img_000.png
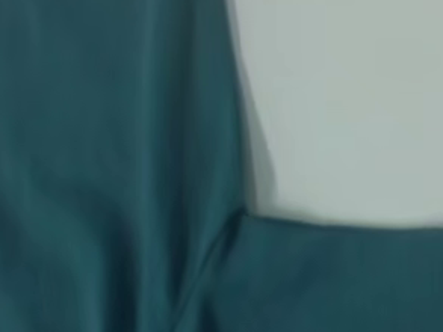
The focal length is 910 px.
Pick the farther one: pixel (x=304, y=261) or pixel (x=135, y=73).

Pixel (x=135, y=73) is farther.

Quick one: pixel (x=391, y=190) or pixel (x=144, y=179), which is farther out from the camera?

Pixel (x=144, y=179) is the more distant one.

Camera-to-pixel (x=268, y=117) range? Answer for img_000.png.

11.8 inches or so.

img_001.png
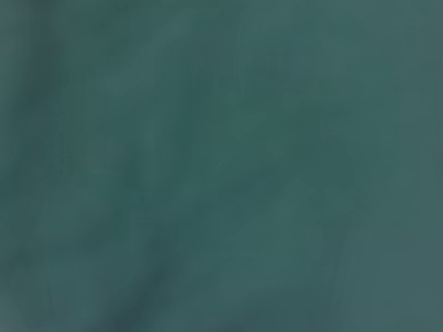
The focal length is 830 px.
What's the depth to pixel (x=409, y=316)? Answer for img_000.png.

Its depth is about 9.9 inches.

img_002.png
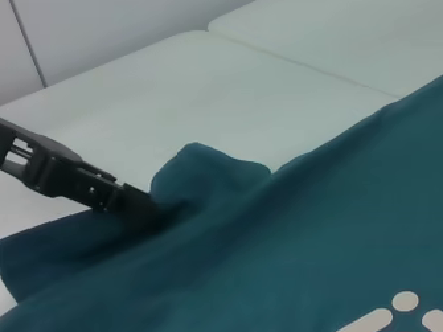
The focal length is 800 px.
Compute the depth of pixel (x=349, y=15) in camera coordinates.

Around 32.6 inches.

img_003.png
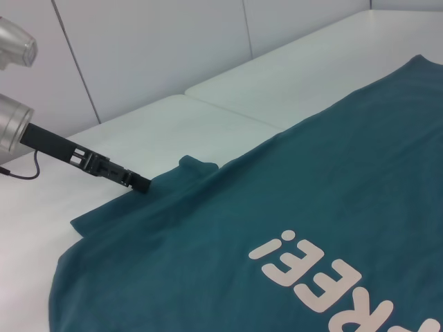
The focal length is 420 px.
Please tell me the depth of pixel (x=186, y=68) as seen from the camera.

Roughly 36.7 inches from the viewpoint.

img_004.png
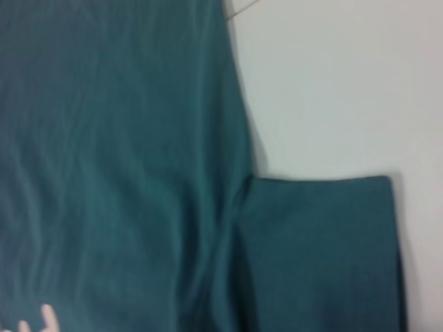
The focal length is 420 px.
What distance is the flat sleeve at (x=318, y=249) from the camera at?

I'd estimate 8.5 inches.

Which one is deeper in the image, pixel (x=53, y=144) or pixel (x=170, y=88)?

Pixel (x=53, y=144) is further away.

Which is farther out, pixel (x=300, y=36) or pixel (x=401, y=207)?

Pixel (x=300, y=36) is deeper.

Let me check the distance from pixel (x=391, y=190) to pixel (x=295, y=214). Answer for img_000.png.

roughly 1.2 inches

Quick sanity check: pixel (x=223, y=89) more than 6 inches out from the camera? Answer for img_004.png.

yes

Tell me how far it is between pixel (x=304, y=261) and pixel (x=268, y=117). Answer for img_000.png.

~2.1 inches

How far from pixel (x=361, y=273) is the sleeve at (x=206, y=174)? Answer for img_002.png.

Best guess: 6.4 inches.

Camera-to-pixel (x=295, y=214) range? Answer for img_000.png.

Somewhere near 11.1 inches.

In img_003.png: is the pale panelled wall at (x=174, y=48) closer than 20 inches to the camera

no

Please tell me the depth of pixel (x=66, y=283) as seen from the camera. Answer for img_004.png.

About 12.1 inches from the camera.

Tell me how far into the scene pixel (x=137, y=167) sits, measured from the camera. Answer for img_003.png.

Roughly 25.2 inches.

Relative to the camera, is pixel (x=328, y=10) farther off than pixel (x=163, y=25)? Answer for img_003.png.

yes

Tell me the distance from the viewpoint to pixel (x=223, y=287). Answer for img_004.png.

That's 9.2 inches.

